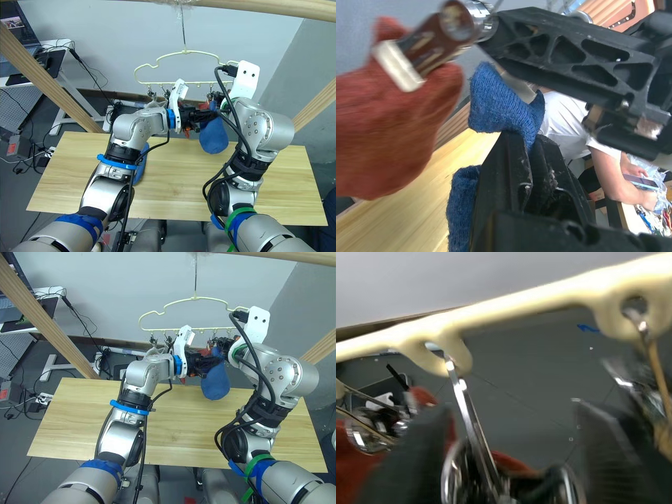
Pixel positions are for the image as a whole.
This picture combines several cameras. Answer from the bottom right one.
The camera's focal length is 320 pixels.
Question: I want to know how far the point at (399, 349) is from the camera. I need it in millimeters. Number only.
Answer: 100

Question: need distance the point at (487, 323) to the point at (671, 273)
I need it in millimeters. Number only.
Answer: 48

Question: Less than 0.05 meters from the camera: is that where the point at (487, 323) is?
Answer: No.

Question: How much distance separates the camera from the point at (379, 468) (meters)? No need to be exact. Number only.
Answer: 0.07

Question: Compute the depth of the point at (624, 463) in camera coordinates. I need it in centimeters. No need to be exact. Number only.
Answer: 7

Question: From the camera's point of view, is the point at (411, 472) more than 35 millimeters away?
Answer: Yes.

